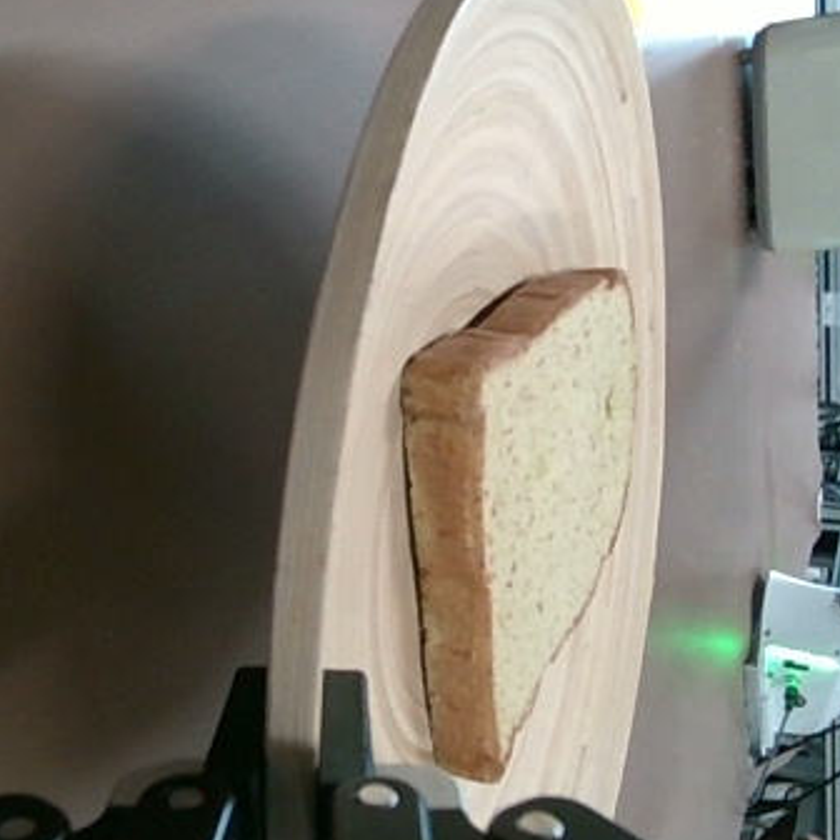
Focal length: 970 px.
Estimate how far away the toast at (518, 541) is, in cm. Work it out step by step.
Physical size: about 12.5 cm
Edge pixels: (518, 283), (518, 736)
Size in pixels = 736 - 283 = 453 px
Distance = focal length * physical size / size in pixels = 970 * 12.5 / 453 = 26.8 cm
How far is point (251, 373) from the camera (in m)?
0.301
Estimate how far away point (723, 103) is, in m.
0.935
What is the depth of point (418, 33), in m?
0.173
